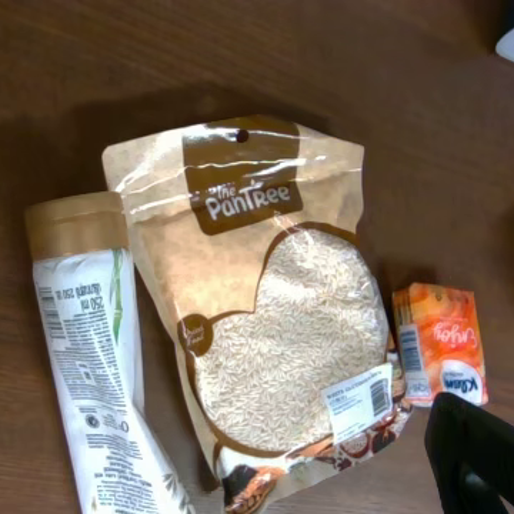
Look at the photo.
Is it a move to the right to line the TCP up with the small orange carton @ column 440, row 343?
yes
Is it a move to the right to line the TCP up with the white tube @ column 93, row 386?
no
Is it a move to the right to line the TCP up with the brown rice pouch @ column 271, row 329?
yes
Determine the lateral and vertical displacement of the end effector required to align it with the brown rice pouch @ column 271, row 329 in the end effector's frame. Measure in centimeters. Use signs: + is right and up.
(4.3, -8.6)
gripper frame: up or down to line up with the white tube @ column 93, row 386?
down
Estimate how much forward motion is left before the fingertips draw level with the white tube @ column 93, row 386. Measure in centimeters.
10.0
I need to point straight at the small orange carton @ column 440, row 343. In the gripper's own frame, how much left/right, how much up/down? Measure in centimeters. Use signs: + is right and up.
(15.3, -10.5)
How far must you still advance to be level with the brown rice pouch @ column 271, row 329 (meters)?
0.158
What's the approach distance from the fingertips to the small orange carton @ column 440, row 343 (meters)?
0.169
